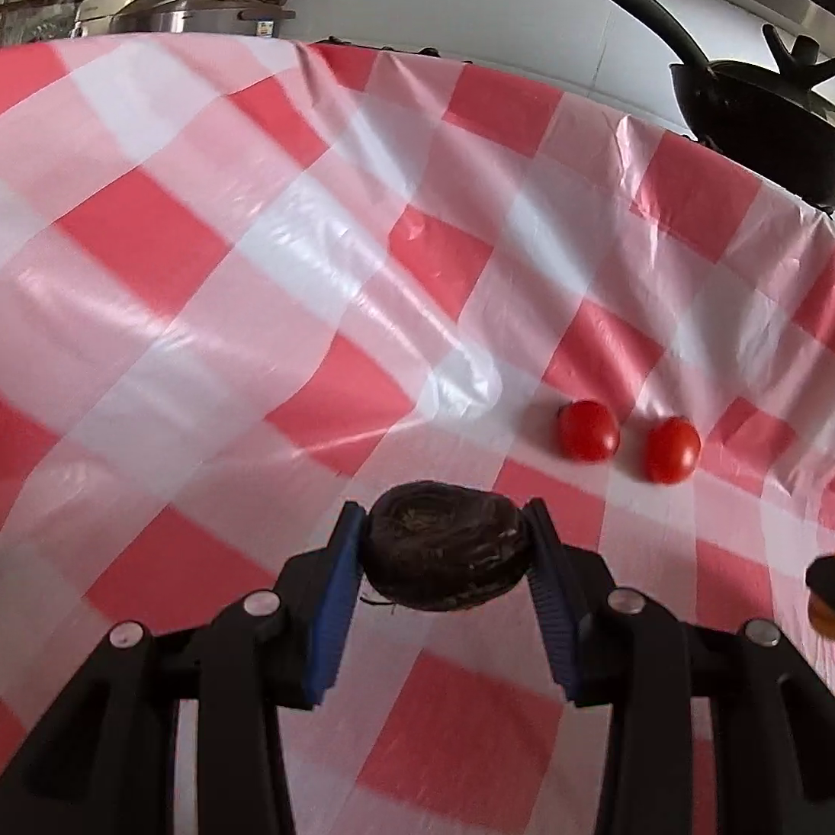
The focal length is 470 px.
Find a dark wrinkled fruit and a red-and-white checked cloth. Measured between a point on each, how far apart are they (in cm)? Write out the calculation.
Dark wrinkled fruit: pixel (441, 545), depth ≈ 10.4 cm
Red-and-white checked cloth: pixel (162, 301), depth ≈ 13.5 cm
Offset across the image ≈ 11.5 cm
Depth offset = 13.5 − 10.4 = 3.1 cm
Distance = √(offset across the image² + depth offset²) = √(11.5² + 3.1²) = 11.9 cm
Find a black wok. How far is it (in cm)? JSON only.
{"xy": [763, 119], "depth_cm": 31.3}
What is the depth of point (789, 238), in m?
0.18
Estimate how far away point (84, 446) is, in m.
0.13
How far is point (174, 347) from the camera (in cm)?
14.0
